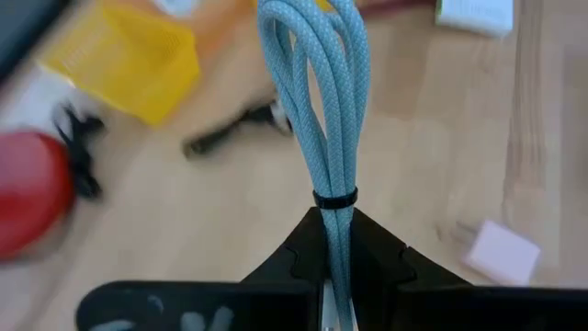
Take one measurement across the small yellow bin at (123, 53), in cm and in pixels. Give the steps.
Physical size ≈ 15.3 cm
Edge pixels: (73, 25), (188, 88)
Size in pixels = √((188 - 73)² + (88 - 25)²) = 131 px
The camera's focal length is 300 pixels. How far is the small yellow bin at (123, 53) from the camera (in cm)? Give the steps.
Depth = focal length × physical size / size in pixels = 300 × 15.3 / 131 = 35.0 cm
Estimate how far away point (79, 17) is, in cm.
43.2
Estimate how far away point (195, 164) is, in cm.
31.6
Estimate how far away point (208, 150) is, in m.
0.308
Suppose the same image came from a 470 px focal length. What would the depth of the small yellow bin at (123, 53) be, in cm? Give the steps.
Depth = focal length × physical size / size in pixels = 470 × 15.3 / 131 = 54.9 cm
